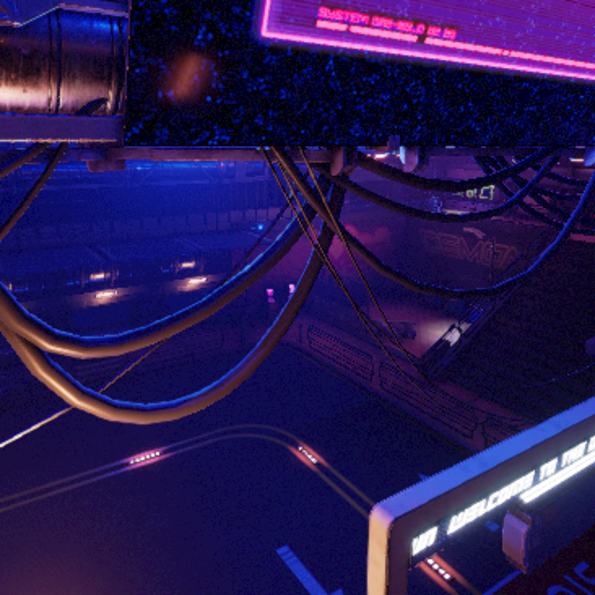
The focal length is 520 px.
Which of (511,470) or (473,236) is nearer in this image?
(511,470)

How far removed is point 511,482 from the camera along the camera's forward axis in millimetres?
6395

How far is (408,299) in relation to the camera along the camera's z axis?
36310mm

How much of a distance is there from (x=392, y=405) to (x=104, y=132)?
67.0 ft

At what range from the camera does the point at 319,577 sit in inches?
571

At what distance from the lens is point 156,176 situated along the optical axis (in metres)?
25.5

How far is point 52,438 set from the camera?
65.8ft

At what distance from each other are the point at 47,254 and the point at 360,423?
49.7 ft

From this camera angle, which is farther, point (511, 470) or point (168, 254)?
point (168, 254)

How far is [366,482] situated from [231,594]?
5.81 m

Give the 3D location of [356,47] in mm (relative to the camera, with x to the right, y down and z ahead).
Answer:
(550, -2312, 4514)

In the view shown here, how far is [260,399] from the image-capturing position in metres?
23.2

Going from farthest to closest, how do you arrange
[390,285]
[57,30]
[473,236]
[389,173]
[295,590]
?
1. [390,285]
2. [473,236]
3. [295,590]
4. [389,173]
5. [57,30]

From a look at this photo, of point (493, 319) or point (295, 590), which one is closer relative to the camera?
point (295, 590)

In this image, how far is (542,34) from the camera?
576 cm

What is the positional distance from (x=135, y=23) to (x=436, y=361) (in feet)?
79.9

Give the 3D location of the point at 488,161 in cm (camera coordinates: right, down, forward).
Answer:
(336, -243, 900)

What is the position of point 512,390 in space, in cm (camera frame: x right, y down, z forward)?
(893, 366, 2284)

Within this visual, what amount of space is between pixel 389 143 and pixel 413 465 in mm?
15738

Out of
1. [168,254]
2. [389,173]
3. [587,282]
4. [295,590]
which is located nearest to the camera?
[389,173]

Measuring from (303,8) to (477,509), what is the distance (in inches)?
214

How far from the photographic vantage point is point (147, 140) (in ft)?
13.0

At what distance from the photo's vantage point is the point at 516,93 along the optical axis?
239 inches
